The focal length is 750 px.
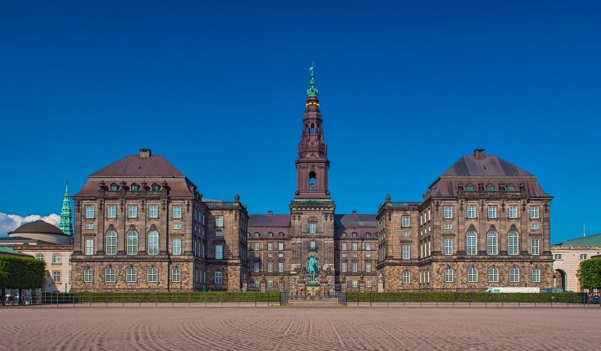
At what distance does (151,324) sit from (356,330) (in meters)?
12.3

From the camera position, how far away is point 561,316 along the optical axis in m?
53.5

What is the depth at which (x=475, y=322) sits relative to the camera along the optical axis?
147 feet

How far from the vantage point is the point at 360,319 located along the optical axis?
48.4m

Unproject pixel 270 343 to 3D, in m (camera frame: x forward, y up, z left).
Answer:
(31.19, -7.00, 1.24)

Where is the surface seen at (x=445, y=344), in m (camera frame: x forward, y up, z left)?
(30.52, -6.90, -5.92)

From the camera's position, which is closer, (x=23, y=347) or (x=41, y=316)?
(x=23, y=347)

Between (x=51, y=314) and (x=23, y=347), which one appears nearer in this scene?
(x=23, y=347)

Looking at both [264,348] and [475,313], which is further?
[475,313]

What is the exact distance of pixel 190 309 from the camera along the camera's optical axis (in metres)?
66.2

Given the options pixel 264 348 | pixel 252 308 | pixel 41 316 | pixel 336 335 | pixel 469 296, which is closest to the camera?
pixel 264 348

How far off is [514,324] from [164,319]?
22.0 metres

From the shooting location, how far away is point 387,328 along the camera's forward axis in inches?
1565

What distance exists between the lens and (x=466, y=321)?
46.2m

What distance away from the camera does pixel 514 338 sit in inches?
1315

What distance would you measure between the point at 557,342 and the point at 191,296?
5315 cm

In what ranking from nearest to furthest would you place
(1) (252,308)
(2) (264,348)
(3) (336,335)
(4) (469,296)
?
(2) (264,348) < (3) (336,335) < (1) (252,308) < (4) (469,296)

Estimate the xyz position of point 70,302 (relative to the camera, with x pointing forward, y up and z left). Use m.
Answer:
(78.50, -13.34, 24.19)

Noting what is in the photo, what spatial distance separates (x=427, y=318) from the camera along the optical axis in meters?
49.9

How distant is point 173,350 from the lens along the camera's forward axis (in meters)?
28.5

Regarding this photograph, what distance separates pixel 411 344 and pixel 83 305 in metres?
51.1

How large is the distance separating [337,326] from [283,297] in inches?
1475

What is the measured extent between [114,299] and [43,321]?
33.4 m
